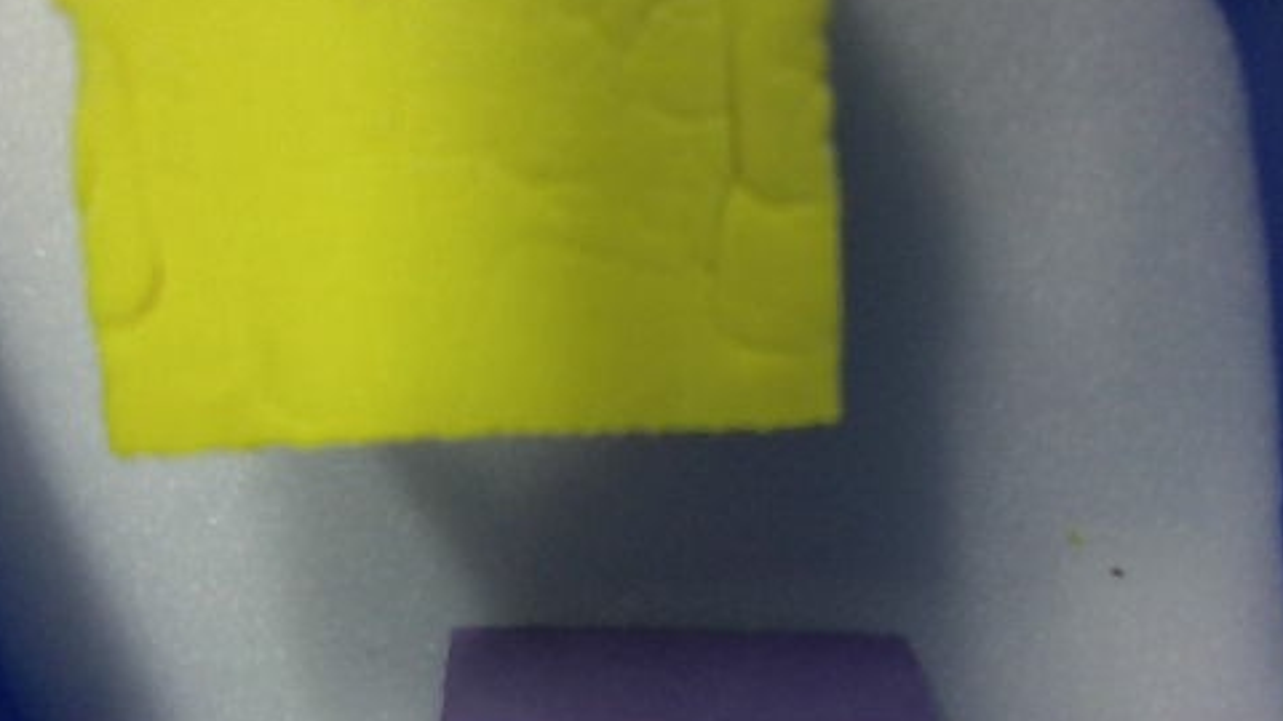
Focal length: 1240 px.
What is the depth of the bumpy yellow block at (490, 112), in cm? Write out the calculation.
Real span: about 5.6 cm
Edge pixels: (76, 112), (829, 112)
Span in pixels = 829 - 76 = 753 px
Distance = focal length * real span / span in pixels = 1240 * 5.6 / 753 = 9.2 cm
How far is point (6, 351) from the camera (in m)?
0.162
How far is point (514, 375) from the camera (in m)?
0.097
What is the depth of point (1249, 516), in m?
0.165
